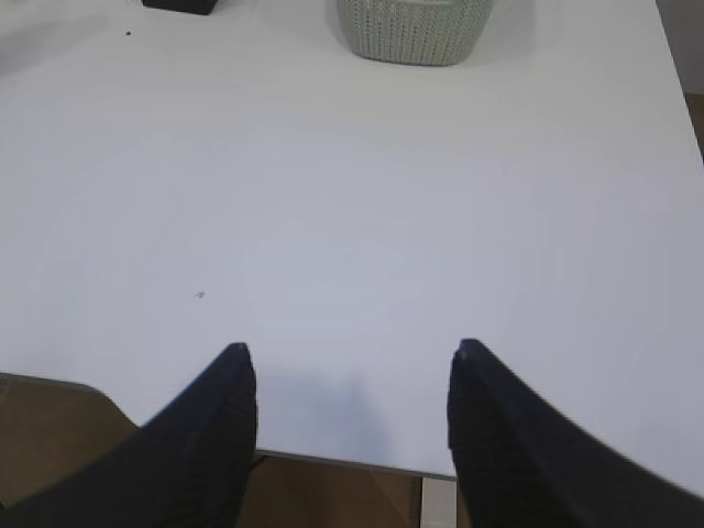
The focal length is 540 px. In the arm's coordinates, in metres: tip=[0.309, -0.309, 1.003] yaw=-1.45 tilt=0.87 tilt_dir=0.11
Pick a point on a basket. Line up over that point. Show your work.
Basket: at (413, 26)
Going straight down, the gripper lands at: (337, 450)
Error right in the picture: about 0.067 m
Error up in the picture: about 0.345 m
Picture right, in the arm's axes = (cos(yaw), sin(yaw)) = (cos(-1.45), sin(-1.45)) = (0.121, -0.993)
Picture up, in the arm's axes = (-sin(yaw), cos(yaw)) = (0.993, 0.121)
Move = error right * picture right + error up * picture up = 0.067 * (0.121, -0.993) + 0.345 * (0.993, 0.121) = (0.351, -0.025) m
Target = tip + move = (0.309, -0.309) + (0.351, -0.025) = (0.660, -0.334) m
Distance to move = sqrt(0.351^2 + (-0.025)^2) = 0.352 m
Lined up to begin with (within 0.02 m)? 0.352 >= 0.02, so no
